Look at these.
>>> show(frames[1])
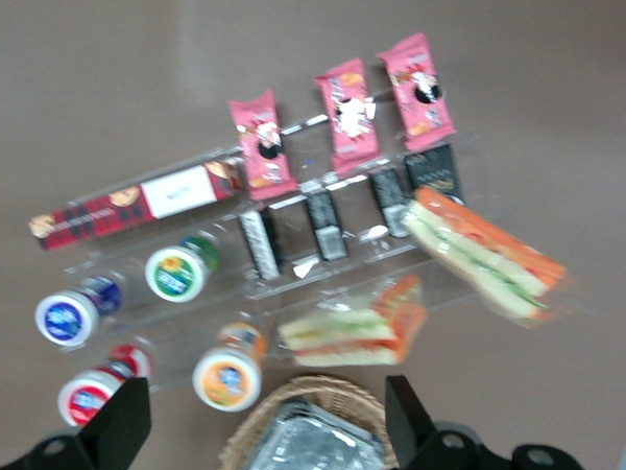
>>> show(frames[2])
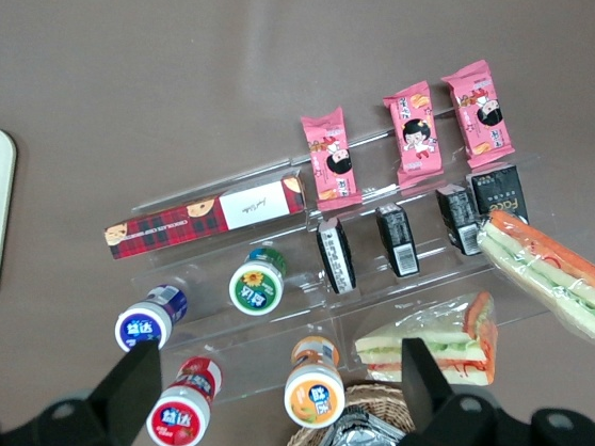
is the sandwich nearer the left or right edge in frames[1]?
right
